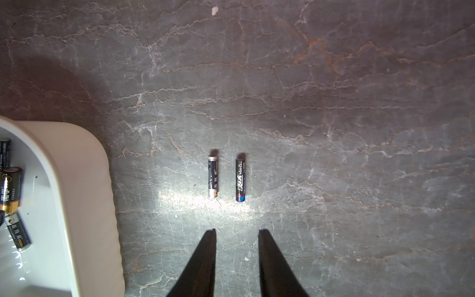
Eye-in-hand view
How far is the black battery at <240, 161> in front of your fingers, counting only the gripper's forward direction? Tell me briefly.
3.2 inches more.

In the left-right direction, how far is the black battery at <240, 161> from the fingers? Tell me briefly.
0.2 inches right or so.

